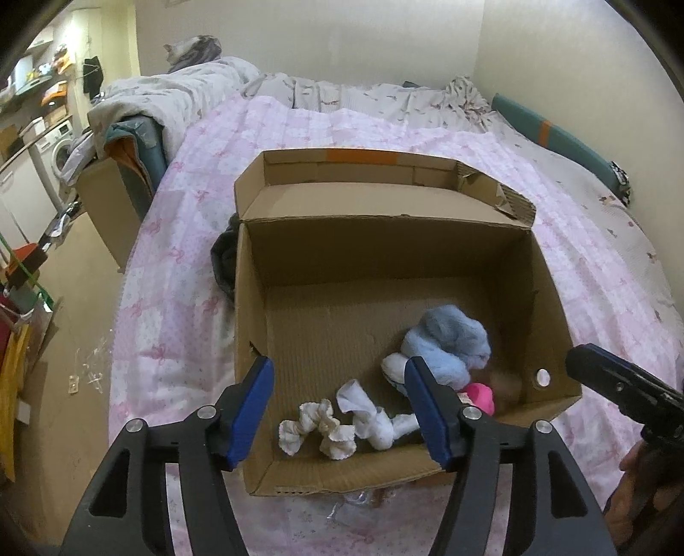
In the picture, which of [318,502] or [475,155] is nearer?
[318,502]

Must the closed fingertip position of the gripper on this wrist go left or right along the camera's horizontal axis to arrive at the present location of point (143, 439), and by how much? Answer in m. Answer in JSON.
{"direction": "left", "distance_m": 0.059}

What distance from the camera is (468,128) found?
2.940 ft

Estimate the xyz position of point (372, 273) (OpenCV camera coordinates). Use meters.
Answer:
(0.035, -0.018, 0.269)

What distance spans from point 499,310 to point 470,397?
0.124m

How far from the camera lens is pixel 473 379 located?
24.0 cm

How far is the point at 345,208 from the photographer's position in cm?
20.0

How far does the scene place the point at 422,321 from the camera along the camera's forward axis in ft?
0.769

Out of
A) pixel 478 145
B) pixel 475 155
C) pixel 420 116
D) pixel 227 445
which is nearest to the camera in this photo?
pixel 227 445

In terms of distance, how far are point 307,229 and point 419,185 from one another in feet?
0.786

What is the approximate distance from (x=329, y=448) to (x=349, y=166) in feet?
1.071

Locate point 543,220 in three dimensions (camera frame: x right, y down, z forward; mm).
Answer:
(446, -153, 434)

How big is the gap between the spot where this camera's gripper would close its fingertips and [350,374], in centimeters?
11.4

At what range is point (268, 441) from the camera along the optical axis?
0.186 meters

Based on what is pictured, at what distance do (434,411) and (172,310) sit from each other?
28.1 centimetres

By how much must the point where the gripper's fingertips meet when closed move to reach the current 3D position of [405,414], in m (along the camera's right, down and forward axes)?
(0.057, 0.070, 0.070)

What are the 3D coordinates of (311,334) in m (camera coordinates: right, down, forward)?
(-0.027, 0.041, 0.250)

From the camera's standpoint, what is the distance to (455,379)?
200mm

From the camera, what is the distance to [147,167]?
0.316m

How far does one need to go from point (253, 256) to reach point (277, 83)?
34.43 inches

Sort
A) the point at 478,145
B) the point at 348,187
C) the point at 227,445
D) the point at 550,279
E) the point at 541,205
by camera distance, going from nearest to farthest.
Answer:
the point at 227,445 < the point at 550,279 < the point at 348,187 < the point at 541,205 < the point at 478,145

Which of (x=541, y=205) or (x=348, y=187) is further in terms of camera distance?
(x=541, y=205)

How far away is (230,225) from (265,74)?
3.285ft

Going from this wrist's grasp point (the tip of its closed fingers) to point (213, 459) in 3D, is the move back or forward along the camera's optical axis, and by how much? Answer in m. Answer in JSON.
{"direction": "back", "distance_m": 0.074}

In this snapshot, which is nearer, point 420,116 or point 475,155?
point 475,155

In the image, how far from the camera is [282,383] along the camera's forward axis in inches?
8.90

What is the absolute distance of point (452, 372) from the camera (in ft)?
0.657
